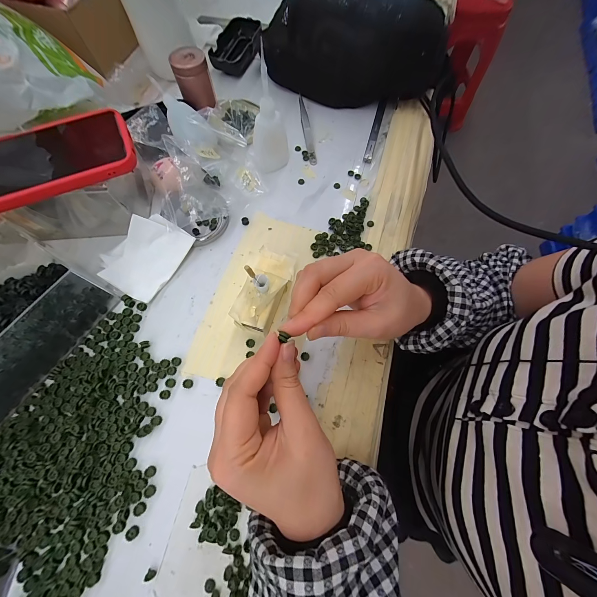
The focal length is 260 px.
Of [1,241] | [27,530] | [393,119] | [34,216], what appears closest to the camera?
[27,530]

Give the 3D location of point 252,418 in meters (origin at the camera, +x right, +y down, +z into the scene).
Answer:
(-0.026, 0.069, 0.146)

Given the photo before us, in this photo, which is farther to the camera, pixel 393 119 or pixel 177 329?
pixel 393 119

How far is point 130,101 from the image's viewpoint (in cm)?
38.3

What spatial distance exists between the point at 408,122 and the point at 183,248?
0.355 m

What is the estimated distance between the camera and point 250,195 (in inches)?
12.60

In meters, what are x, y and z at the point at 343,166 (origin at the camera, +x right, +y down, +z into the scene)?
(0.062, -0.180, 0.346)

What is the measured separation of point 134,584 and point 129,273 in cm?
26.9

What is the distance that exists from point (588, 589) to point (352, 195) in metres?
0.344

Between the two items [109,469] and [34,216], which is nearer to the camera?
[109,469]

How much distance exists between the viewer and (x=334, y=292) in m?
0.175

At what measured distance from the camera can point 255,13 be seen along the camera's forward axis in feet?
2.027

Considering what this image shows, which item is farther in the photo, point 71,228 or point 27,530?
point 71,228

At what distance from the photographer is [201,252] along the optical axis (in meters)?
0.298

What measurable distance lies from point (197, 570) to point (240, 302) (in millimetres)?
219

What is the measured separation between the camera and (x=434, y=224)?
1.183 metres

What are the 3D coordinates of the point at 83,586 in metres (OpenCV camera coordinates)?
(-0.165, 0.220, 0.195)

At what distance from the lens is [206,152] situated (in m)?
0.310

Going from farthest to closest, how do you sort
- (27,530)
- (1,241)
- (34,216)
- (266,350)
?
(1,241) → (34,216) → (27,530) → (266,350)

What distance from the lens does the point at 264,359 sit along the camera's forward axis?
0.161m

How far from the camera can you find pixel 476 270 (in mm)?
300

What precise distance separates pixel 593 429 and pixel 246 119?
1.468ft

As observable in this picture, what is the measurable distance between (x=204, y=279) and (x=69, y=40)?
38.1 centimetres
